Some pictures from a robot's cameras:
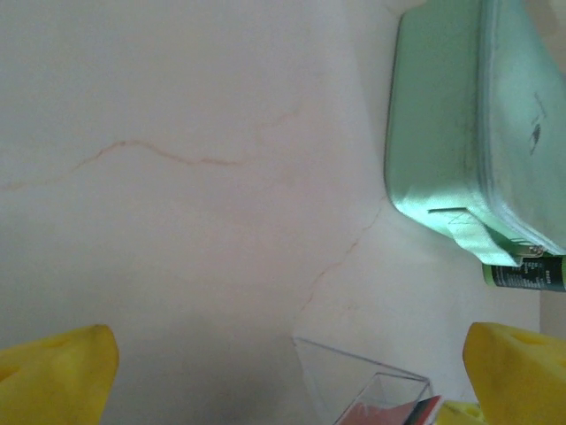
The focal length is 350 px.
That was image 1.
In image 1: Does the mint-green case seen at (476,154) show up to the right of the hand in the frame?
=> yep
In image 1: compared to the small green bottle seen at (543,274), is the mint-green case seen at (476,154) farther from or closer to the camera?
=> closer
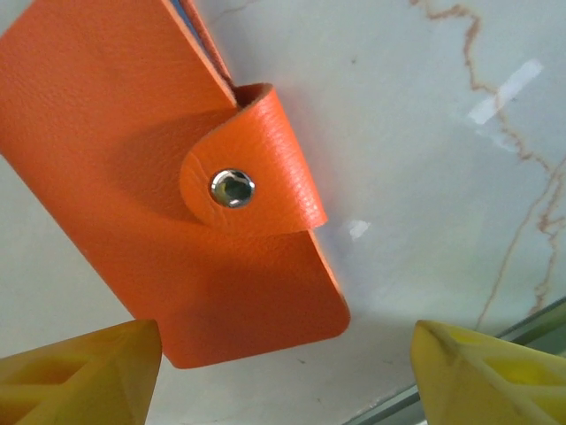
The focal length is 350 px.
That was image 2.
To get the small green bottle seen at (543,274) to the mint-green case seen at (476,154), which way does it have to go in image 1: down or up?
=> up
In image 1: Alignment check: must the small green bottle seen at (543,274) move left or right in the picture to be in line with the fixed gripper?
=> left
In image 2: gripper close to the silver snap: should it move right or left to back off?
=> right
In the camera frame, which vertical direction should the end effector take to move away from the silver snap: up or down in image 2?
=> down
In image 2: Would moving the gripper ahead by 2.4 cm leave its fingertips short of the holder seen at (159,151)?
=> nope
